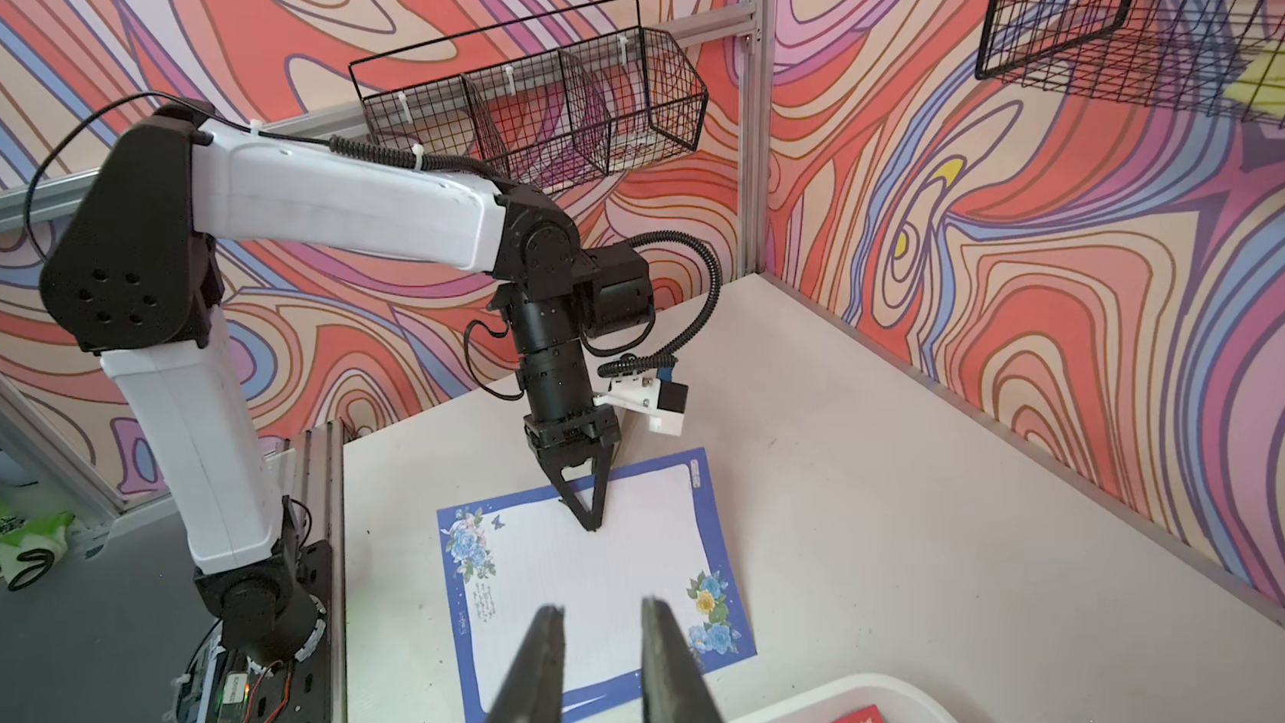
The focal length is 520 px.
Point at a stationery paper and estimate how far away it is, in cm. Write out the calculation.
Pixel: (521, 559)
Endpoints: (452, 628), (729, 563)
Size in pixels = sqrt((729 - 452)^2 + (628 - 563)^2) = 285 px
True size: about 26.6 cm
Distance from the camera = focal length * true size / size in pixels = 520 * 26.6 / 285 = 48.5 cm
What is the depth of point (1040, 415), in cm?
57.6
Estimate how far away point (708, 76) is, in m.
0.762
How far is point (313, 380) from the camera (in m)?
0.731
